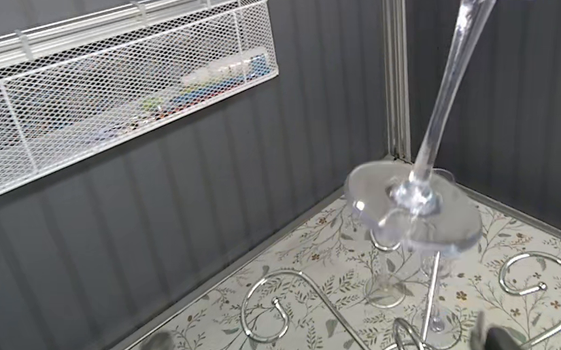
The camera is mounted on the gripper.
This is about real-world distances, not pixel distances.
### Measure the point at (303,308) to the point at (98,270), straight line. No need to be exact.
318mm.

### What's the camera depth reading for the point at (139,225)? No need to be exact.
766mm.

### Range to the point at (121,253)? No need to be exact.
765mm.

### Estimate the real-world distance between the point at (45,340) and the point at (412,287). No need to be exact.
553mm.

### What's the camera depth reading for the point at (98,270)? No need to be exact.
751mm.

### Q: distance between the point at (121,253) and the point at (362,329)? No need to be exact.
385mm.

### I want to know how far the point at (412,287) is from the camera. No need to be exact.
765mm.

### For this image, determine the depth of the point at (362,329). No need to be exact.
725mm.

